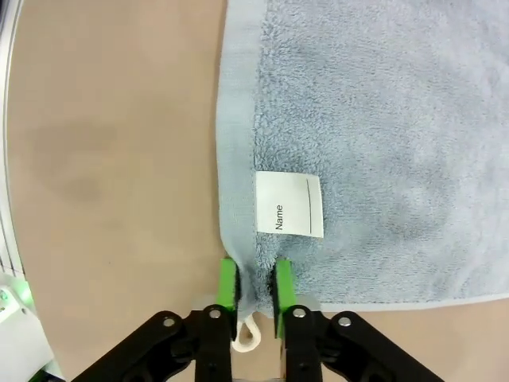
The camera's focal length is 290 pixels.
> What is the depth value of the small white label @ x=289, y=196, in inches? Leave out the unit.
5.5
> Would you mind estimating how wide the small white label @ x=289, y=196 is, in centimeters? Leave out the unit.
3.2
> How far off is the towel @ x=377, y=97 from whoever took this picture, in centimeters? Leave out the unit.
12.7
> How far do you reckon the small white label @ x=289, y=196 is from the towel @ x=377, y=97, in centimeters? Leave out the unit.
6.6
